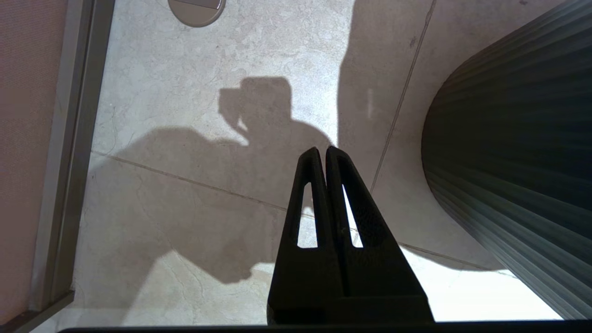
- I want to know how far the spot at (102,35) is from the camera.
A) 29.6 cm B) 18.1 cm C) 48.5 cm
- A)
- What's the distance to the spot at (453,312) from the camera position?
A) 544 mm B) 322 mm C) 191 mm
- B)
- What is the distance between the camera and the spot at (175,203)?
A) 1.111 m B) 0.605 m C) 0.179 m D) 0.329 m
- D)
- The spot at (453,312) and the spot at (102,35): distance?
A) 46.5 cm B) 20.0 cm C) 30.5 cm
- A)
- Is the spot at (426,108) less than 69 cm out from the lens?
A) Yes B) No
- A)
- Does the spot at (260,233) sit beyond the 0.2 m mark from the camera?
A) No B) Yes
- B)
